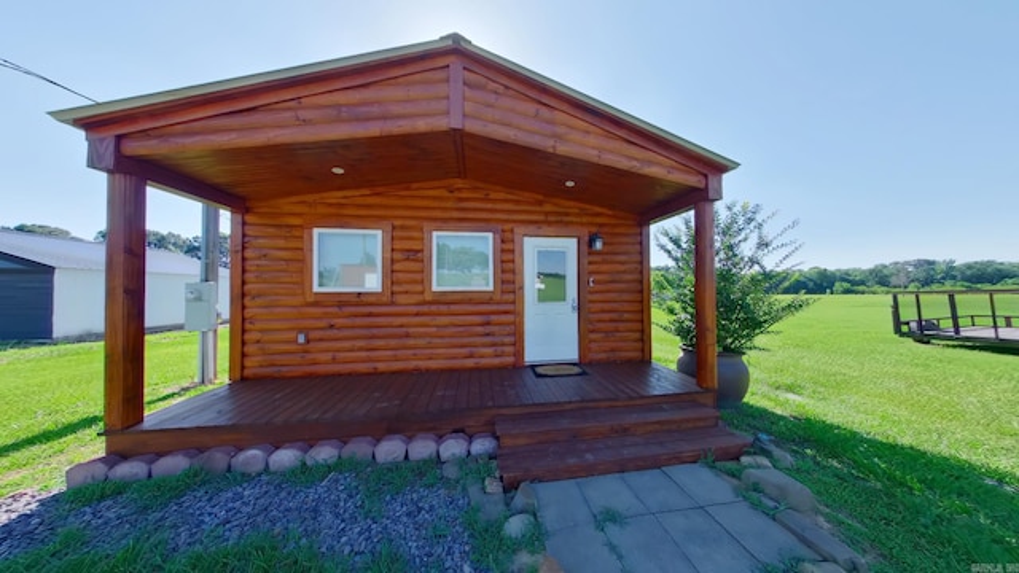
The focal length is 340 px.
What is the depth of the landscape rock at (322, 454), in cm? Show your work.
Edges: (306, 453), (340, 451)
Physical span: about 29.0 cm
Apparent span = sqrt((340 - 306)^2 + (453 - 451)^2) = 34 px
Distance = focal length * physical span / apparent span = 340 * 29.0 / 34 = 290.0 cm
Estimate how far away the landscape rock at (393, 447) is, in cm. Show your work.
Edges: (373, 449), (406, 449)
Physical span: about 28.4 cm
Apparent span = 406 - 373 = 33 px
Distance = focal length * physical span / apparent span = 340 * 28.4 / 33 = 292.6 cm
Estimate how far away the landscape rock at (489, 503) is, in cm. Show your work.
Edges: (469, 501), (505, 501)
Physical span: about 25.2 cm
Apparent span = 505 - 469 = 36 px
Distance = focal length * physical span / apparent span = 340 * 25.2 / 36 = 238.0 cm
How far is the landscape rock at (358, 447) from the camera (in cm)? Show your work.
Edges: (341, 449), (374, 449)
Physical span: about 28.7 cm
Apparent span = 374 - 341 = 33 px
Distance = focal length * physical span / apparent span = 340 * 28.7 / 33 = 295.7 cm
